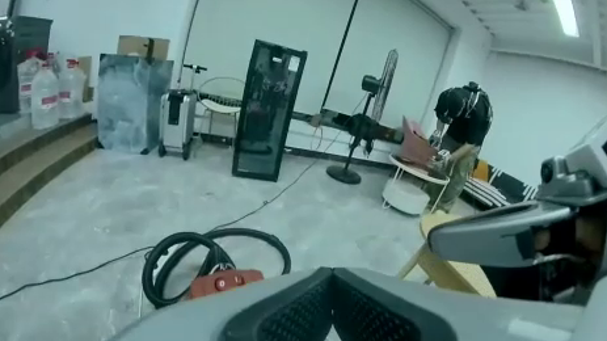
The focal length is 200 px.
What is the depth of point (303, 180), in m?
1.923
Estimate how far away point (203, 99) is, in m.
2.018
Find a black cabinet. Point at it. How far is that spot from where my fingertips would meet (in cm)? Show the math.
Where the fingertips would meet: at (345, 260), depth: about 11.0 cm
Black cabinet: at (264, 109), depth: about 143.5 cm
Forward = object depth - fingertip depth = 143.5 - 11.0 = 132.5 cm
Right of the fingertips: about -52.8 cm
Down from the fingertips: about -51.7 cm
Straight-line distance = sqrt(forward^2 + right^2 + down^2) = sqrt(132.5^2 + (-52.8)^2 + (-51.7)^2) = 151.7 cm
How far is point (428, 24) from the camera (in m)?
2.580
